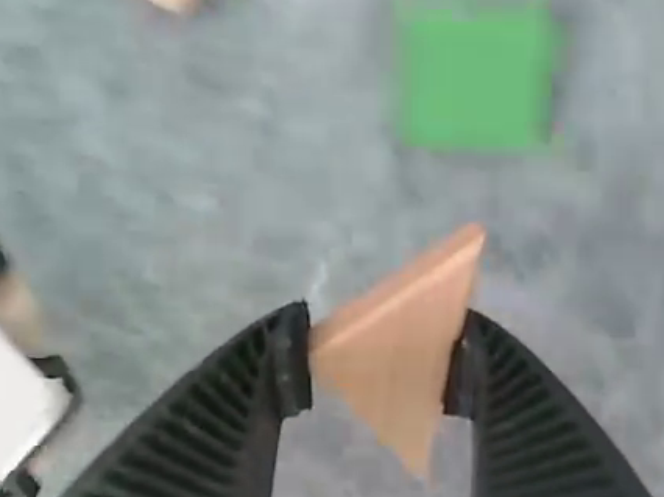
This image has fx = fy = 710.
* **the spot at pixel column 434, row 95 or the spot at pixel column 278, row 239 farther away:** The spot at pixel column 278, row 239.
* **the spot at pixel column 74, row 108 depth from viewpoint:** 20.5 cm.
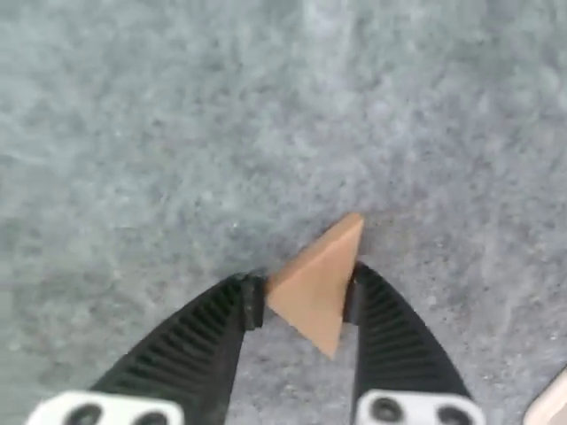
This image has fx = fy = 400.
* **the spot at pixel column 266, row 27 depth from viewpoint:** 9.7 cm.
